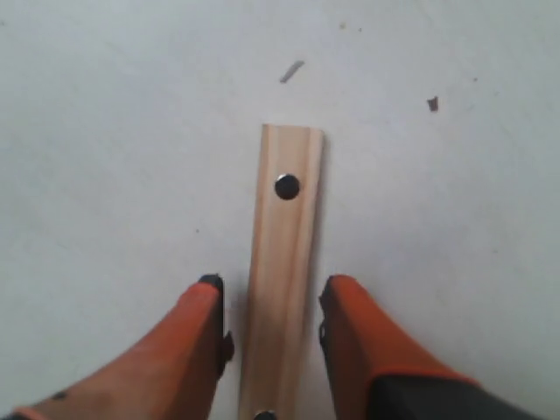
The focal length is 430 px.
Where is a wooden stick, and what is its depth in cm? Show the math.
Position in the image: (290, 149)
Edges: (250, 271), (307, 277)
Size in pixels = sqrt((307 - 250)^2 + (277 - 271)^2) = 57 px
Real size: about 1.6 cm
Depth = focal length * real size / size in pixels = 430 * 1.6 / 57 = 12.1 cm
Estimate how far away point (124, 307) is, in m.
0.133
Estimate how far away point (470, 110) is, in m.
0.123
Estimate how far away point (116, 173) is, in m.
0.125
